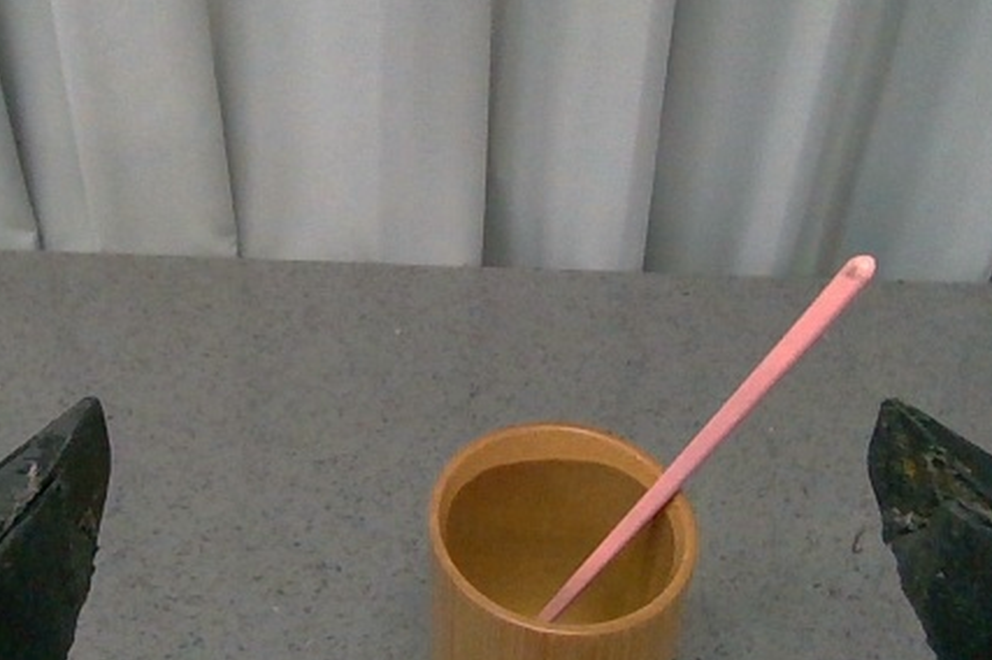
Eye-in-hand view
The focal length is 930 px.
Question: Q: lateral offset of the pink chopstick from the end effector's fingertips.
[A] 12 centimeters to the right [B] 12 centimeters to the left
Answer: A

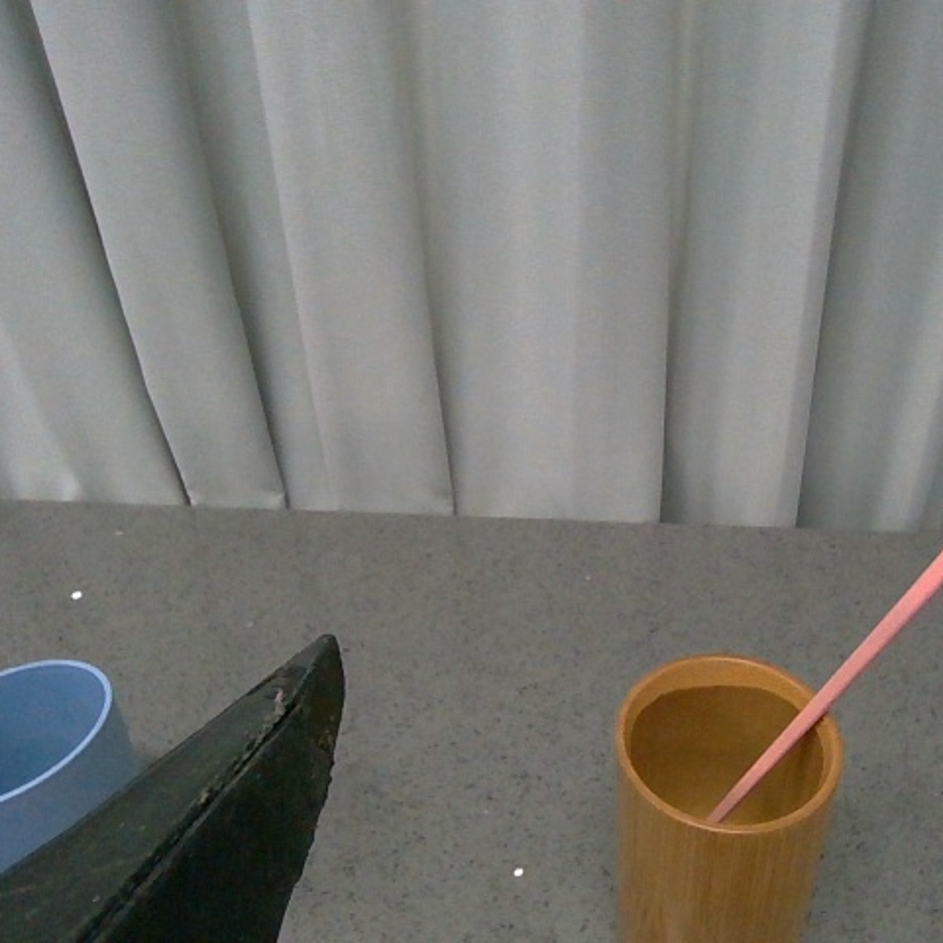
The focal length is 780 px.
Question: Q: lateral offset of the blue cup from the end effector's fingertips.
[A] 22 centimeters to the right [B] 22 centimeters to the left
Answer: B

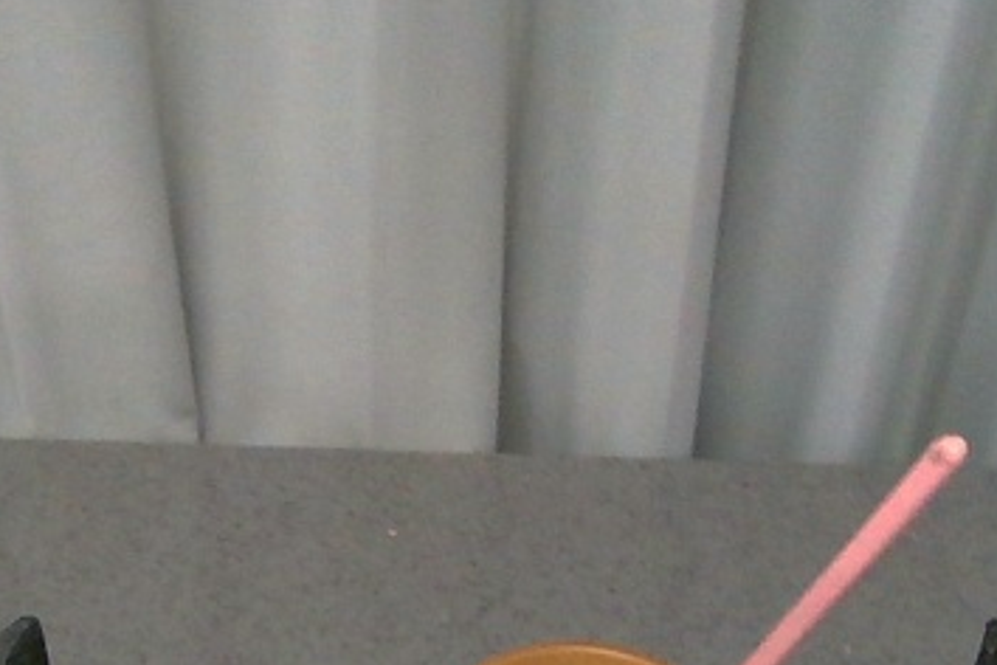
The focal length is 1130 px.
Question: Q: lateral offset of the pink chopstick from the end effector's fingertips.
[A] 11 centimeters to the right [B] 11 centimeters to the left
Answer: A

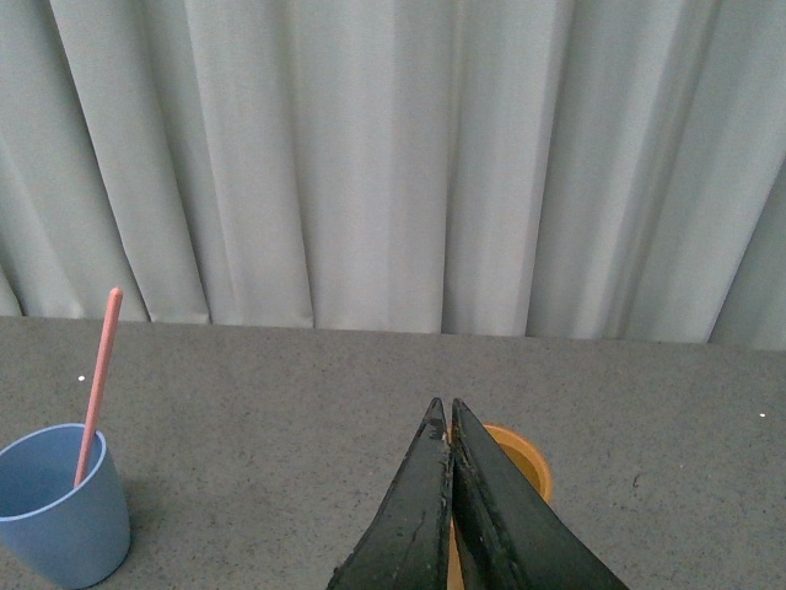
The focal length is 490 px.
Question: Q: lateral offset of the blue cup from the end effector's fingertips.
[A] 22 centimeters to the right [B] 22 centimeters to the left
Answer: B

